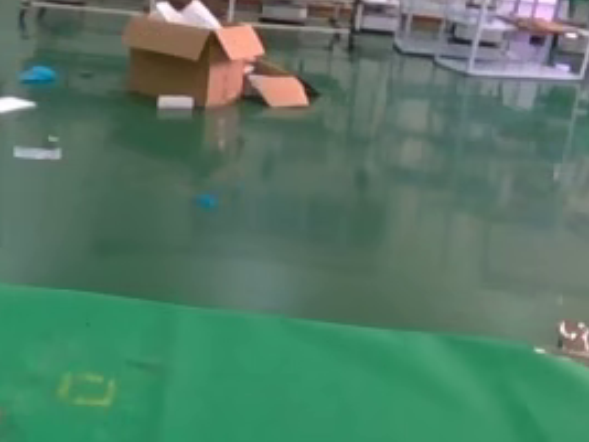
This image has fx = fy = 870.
Comparing how far the point at (31, 339) and the point at (135, 3) are from the camera, the nearer is the point at (31, 339).
From where the picture was taken, the point at (137, 323) is about 28.6 inches away.
In the depth comparison of the point at (162, 62) and the point at (166, 401), the closer one is the point at (166, 401).
The camera's distance to the point at (87, 5) comes out to 230.0 inches.
The point at (148, 409) sits 24.1 inches from the camera.
